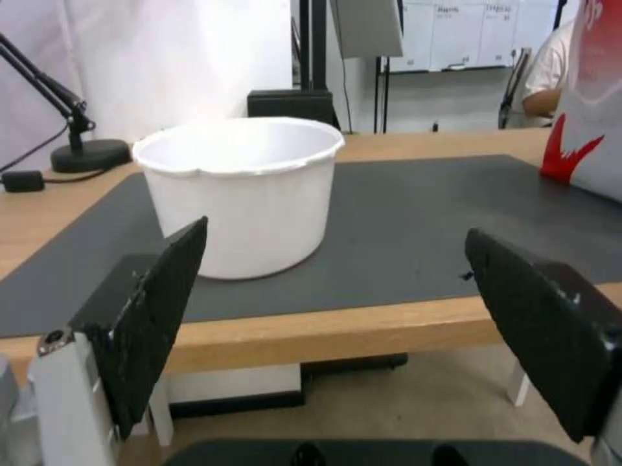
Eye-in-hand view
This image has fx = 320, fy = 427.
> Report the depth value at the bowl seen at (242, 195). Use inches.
It's roughly 11.5 inches from the lens.
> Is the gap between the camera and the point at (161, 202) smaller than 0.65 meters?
yes
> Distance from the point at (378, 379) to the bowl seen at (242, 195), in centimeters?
Roughly 112.2 centimeters in a straight line.
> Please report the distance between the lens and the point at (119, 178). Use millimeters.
The point at (119, 178) sits about 607 millimeters away.
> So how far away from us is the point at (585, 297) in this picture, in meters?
About 0.078 meters.
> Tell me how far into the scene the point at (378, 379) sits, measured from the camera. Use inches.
I'd estimate 49.4 inches.
